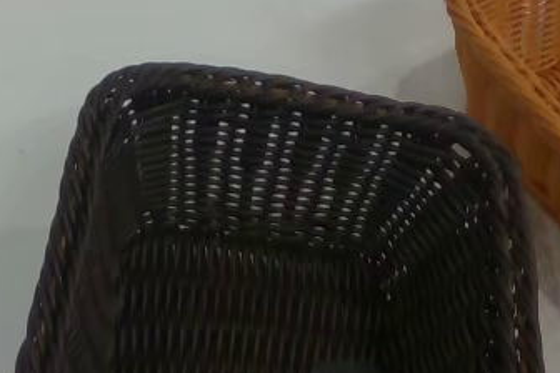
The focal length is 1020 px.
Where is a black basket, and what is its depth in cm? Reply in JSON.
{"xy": [265, 297], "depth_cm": 52.0}
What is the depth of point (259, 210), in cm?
53.5
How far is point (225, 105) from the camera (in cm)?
49.0
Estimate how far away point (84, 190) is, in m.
0.45
